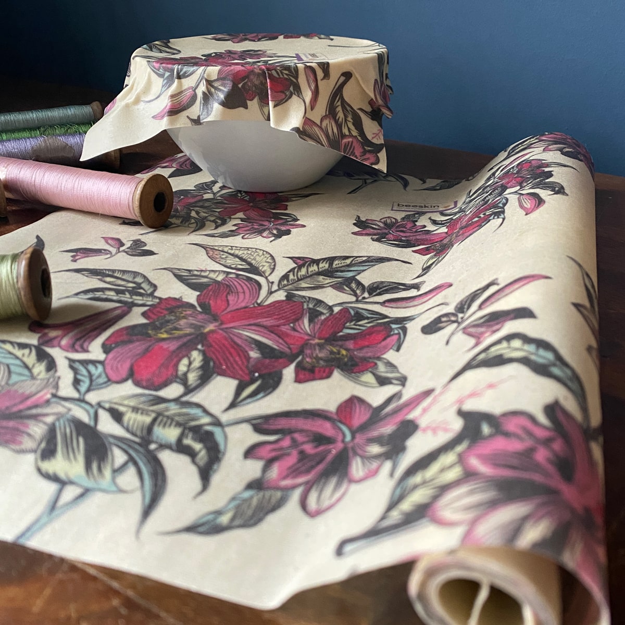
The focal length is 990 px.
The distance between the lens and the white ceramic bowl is 551 mm.
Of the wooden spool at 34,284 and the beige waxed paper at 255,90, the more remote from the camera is the beige waxed paper.
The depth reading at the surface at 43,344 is 416 mm.
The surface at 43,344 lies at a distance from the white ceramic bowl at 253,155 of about 187 mm.
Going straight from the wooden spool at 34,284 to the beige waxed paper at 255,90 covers 165 mm.
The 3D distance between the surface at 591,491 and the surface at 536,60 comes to 457 mm.
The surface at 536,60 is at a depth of 693 mm.
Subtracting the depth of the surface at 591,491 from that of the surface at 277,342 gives 112 mm.
